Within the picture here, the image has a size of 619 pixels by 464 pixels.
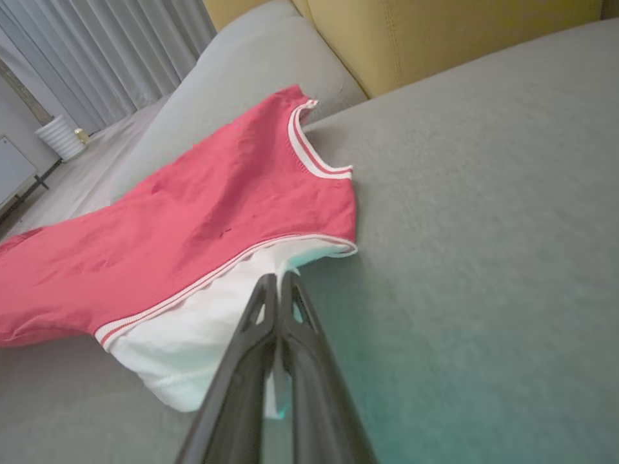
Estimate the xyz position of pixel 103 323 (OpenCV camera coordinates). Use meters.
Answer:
(-0.124, 0.055, 0.175)

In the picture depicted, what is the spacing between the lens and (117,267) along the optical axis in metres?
0.235

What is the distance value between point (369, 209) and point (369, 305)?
7.9 cm

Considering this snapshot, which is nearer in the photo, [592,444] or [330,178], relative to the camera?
[592,444]

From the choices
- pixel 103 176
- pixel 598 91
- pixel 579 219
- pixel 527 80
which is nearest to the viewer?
pixel 579 219

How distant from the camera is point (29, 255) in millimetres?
286

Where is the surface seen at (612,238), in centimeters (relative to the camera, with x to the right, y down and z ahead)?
(14.3, 0.3, 16.0)

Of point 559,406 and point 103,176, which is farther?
point 103,176

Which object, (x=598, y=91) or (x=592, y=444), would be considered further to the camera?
(x=598, y=91)

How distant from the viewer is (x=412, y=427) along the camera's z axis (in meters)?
0.129

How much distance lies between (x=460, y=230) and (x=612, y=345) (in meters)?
0.084

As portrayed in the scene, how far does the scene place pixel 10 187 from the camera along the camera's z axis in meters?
2.121

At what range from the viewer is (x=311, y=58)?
730mm

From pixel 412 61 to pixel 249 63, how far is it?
1.696 feet

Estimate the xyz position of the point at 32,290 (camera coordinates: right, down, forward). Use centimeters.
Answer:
(-21.9, 4.5, 22.4)

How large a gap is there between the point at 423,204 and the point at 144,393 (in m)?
0.212

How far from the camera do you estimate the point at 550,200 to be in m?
0.186

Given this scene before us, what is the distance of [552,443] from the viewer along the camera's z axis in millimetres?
114

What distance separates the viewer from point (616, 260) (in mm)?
152

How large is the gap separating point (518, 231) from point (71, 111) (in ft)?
15.181

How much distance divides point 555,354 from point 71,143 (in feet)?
12.686

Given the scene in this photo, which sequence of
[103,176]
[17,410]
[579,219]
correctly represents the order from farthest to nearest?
[103,176]
[17,410]
[579,219]

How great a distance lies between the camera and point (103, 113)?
11.701ft
